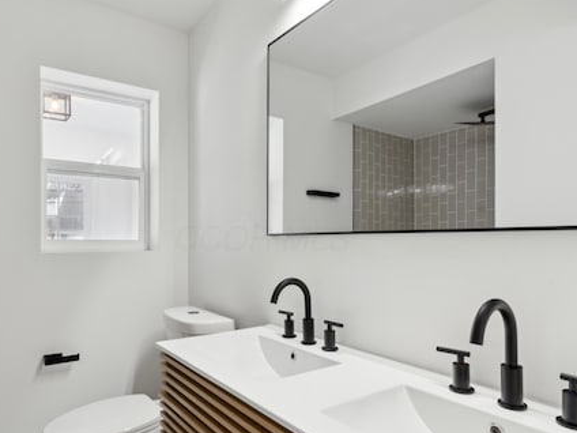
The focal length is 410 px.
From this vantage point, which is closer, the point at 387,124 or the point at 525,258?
the point at 525,258

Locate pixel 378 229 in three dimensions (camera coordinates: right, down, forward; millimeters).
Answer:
(265, 41, 1231)

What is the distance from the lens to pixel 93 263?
2.01 metres

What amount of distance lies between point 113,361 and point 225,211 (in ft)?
3.26

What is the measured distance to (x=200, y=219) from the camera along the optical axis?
221cm

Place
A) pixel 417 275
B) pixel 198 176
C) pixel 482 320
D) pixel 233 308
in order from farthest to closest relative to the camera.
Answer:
pixel 198 176
pixel 233 308
pixel 417 275
pixel 482 320

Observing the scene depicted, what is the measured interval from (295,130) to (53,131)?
1.39 meters

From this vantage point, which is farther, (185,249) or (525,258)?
(185,249)

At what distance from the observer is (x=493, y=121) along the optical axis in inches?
38.3

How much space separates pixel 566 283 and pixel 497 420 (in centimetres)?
31

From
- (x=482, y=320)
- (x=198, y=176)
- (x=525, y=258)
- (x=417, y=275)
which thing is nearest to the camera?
(x=482, y=320)

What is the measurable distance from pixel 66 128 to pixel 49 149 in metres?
0.15

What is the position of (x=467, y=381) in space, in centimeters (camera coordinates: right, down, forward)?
(40, 37, 92)

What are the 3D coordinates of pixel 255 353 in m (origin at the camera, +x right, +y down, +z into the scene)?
(-0.12, 0.49, 1.42)

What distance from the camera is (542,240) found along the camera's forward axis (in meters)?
0.90

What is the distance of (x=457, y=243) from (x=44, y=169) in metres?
1.98

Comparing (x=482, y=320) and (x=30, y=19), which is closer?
(x=482, y=320)

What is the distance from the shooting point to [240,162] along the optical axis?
1.89m

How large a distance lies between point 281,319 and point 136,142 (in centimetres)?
144

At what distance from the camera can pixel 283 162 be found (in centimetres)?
163

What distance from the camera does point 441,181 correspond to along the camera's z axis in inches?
42.5

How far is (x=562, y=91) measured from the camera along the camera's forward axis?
0.86m

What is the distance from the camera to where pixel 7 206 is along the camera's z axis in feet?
5.90
